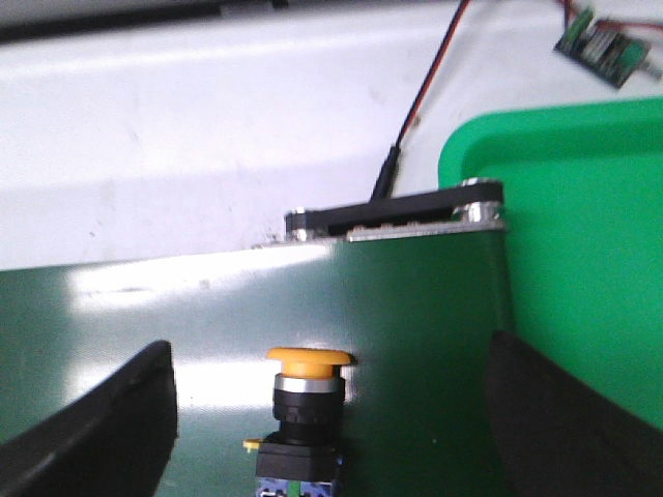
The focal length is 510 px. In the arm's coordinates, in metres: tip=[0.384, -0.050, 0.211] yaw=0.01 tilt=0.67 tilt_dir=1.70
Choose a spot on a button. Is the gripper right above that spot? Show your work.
Button: pixel (308, 409)
Spot straight below the gripper: (366, 388)
Offset right in the picture ≈ -0.025 m
Offset up in the picture ≈ -0.009 m
Picture right, in the arm's axes = (cos(yaw), sin(yaw)) = (cos(0.01), sin(0.01)) = (1.000, 0.010)
Picture up, in the arm's axes = (-sin(yaw), cos(yaw)) = (-0.010, 1.000)
Move = offset right * picture right + offset up * picture up = -0.025 * (1.000, 0.010) + (-0.009) * (-0.010, 1.000) = (-0.025, -0.009) m
Goal = tip + move = (0.384, -0.050) + (-0.025, -0.009) = (0.359, -0.059) m
Length of the move = sqrt((-0.025)^2 + (-0.009)^2) = 0.027 m
Lined up (within 0.02 m)? 0.027 >= 0.02, so no
